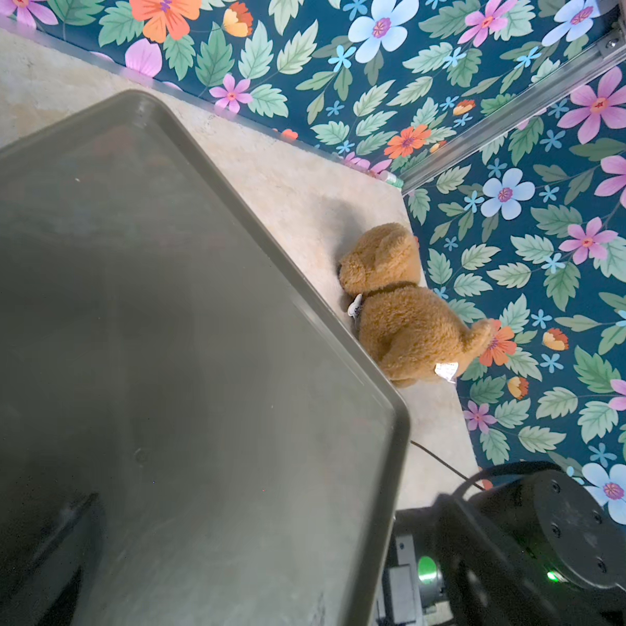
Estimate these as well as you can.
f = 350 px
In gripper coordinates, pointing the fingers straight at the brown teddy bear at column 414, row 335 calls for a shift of 18cm right and 14cm down.
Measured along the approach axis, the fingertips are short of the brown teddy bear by 33cm.
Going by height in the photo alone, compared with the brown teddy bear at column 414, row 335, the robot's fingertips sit lower.
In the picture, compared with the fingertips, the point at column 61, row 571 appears lower.
